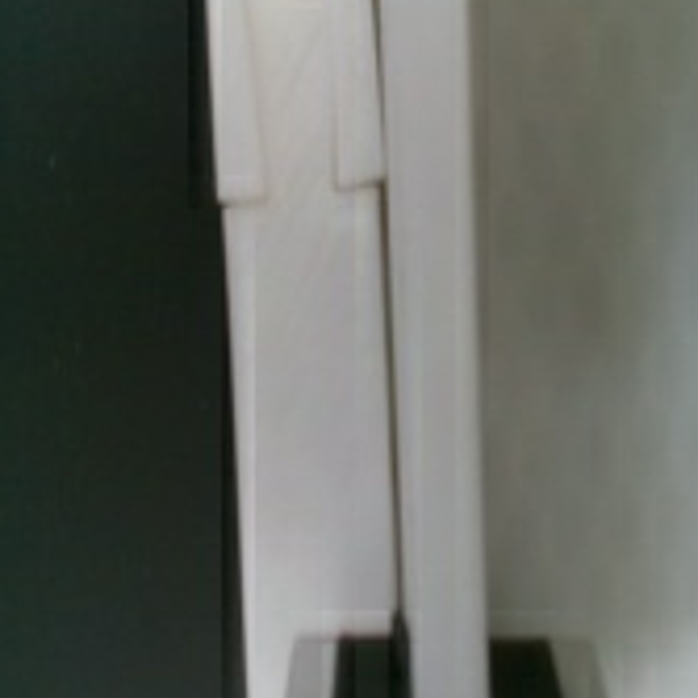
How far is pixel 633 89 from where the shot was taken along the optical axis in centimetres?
7.9

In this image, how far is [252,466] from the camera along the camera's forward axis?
3.51 inches

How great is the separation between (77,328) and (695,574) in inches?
4.01

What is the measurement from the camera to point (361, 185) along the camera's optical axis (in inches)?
3.36

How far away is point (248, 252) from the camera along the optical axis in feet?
0.29

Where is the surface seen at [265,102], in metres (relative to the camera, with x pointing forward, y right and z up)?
(0.086, -0.011, 0.018)

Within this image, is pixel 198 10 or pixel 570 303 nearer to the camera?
pixel 570 303

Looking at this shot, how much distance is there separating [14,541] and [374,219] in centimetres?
8.1

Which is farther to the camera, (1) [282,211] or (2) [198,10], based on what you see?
(2) [198,10]

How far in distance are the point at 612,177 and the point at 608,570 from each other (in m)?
0.03

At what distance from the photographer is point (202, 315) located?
0.12 metres

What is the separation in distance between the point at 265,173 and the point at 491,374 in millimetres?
33

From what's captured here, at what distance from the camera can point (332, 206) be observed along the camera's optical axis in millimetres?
86

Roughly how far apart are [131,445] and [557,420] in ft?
0.25

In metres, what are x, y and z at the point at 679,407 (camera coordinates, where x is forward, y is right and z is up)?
(0.080, 0.041, -0.004)

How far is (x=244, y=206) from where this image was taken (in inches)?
3.44

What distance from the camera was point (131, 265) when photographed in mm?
119

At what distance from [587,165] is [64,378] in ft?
0.30

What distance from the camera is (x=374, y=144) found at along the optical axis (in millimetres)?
85

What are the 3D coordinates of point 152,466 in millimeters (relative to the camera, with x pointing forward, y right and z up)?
(121, -35, -12)

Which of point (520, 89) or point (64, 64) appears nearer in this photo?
point (520, 89)
